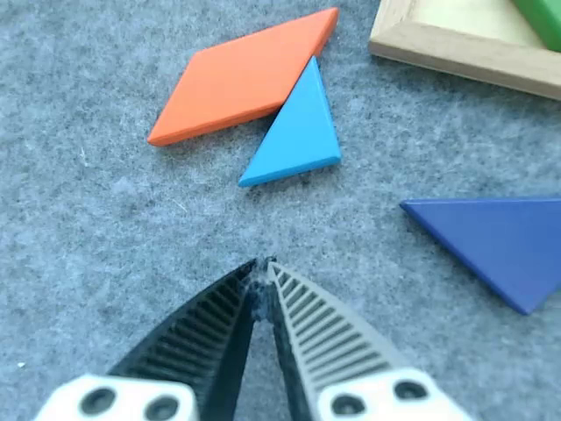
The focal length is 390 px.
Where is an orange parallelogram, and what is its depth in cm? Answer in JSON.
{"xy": [241, 79], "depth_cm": 13.0}
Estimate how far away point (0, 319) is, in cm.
15.0
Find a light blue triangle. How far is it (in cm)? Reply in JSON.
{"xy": [298, 132], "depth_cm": 12.6}
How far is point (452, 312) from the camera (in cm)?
12.4
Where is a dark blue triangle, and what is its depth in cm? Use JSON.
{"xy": [500, 246], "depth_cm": 11.4}
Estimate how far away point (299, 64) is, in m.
0.127
